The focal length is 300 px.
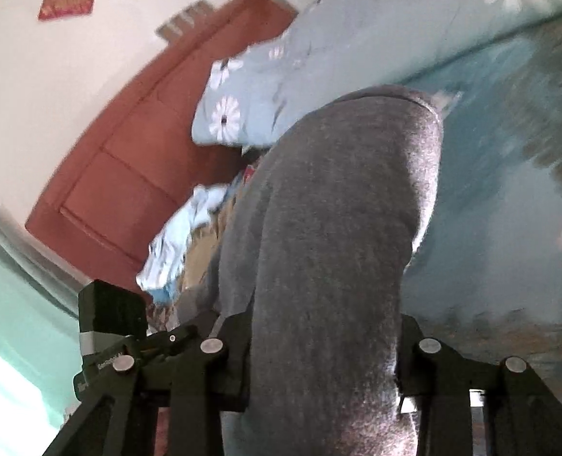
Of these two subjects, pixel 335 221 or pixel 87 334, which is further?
pixel 87 334

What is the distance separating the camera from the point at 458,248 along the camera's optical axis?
23.9cm

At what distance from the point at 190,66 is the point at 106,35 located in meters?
0.543

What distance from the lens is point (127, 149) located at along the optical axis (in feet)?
3.246

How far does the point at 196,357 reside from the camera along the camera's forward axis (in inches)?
3.17

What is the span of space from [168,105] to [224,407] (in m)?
1.231

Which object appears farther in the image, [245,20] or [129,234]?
[245,20]

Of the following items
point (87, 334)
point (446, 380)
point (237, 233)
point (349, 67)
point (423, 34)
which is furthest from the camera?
point (349, 67)

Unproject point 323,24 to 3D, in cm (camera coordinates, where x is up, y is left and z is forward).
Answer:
(81.7, -14.9, 97.9)

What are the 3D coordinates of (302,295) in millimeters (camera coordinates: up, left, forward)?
(-21, -7, 91)

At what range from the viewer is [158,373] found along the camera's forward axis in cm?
7.8

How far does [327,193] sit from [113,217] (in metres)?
1.043

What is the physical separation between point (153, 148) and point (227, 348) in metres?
1.113

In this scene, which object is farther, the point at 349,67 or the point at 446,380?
the point at 349,67

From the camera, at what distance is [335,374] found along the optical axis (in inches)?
2.97

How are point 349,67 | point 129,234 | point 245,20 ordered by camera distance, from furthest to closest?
1. point 245,20
2. point 129,234
3. point 349,67

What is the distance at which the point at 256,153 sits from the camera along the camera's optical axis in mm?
1043

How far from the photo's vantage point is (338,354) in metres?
0.078

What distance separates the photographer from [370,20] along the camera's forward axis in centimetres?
84.0

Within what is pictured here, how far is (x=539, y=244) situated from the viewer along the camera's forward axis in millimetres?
167

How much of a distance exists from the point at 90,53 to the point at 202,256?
48.07 inches

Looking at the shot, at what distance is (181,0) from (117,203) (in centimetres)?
124.5

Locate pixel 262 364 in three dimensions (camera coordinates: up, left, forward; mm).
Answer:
(-43, 7, 85)
